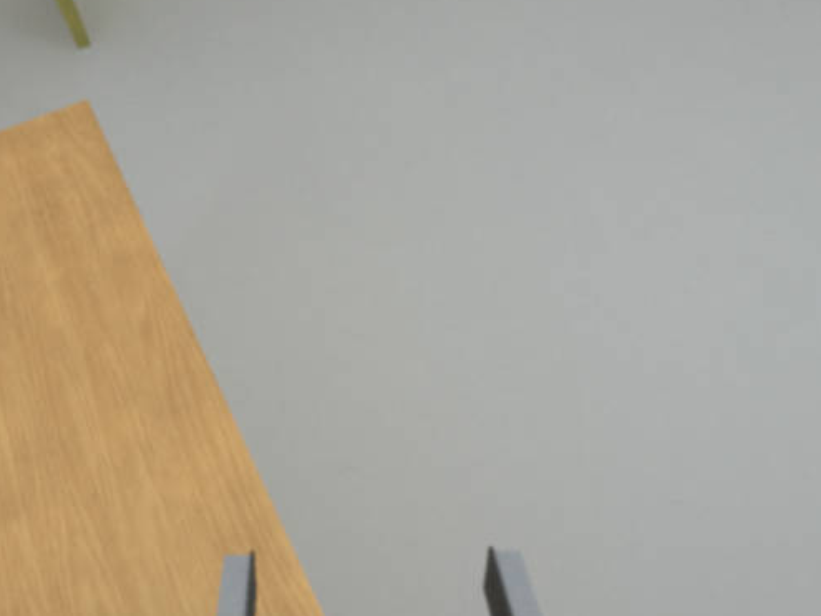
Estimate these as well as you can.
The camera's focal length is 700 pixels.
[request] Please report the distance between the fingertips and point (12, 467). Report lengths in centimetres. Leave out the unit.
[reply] 44.0
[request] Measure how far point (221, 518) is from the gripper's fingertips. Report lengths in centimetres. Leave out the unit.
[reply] 36.6
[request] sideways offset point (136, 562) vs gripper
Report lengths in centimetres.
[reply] left by 12.0
